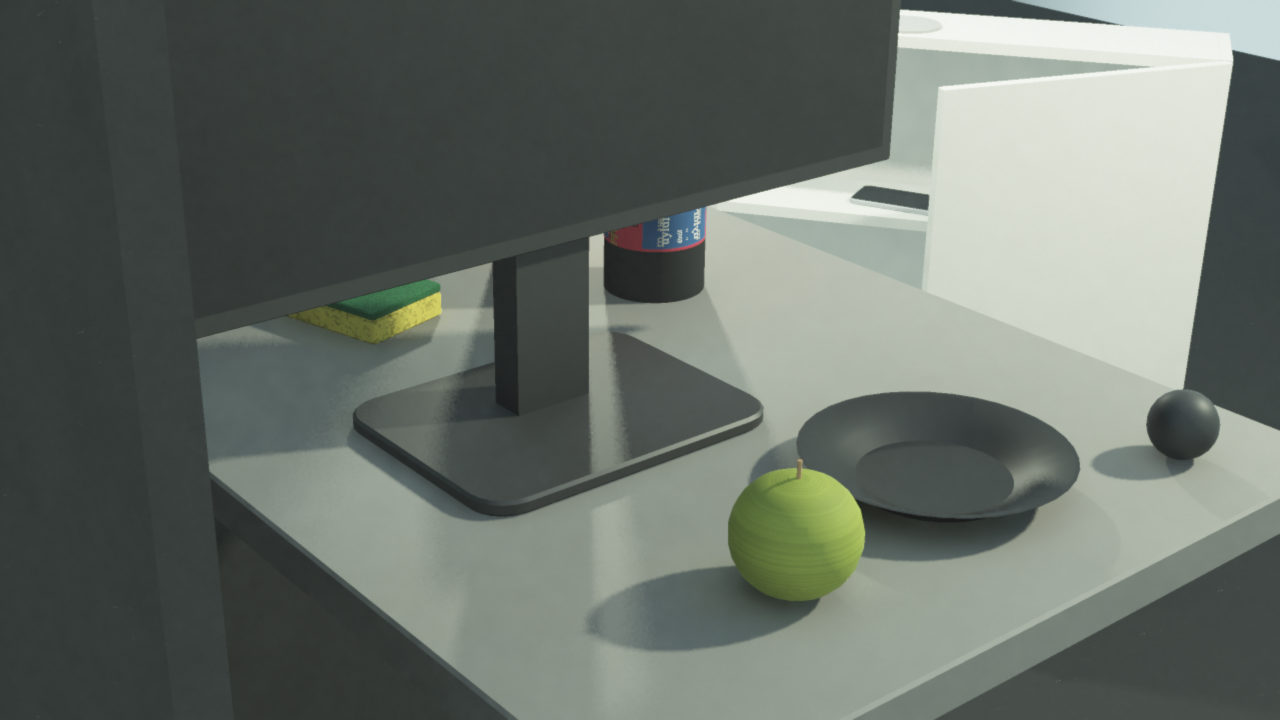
Estimate depth: the spot at pixel column 21, row 615. Around 0.666 metres.
I want to know how far the monitor located at column 511, row 179 is from the camera. Around 1.005 metres.
Let me know the depth of the plate located at column 939, row 455. Around 1.052 metres.
Say the depth of the ball located at column 1183, row 424. Around 1.035 metres.
From the viewpoint of this shot, is the spot at pixel column 717, row 324 under 2 metres away? (Y/N) Y.
Tell me how far into the scene the spot at pixel column 267, row 462 sits, measured from the camera. Around 1.042 metres.
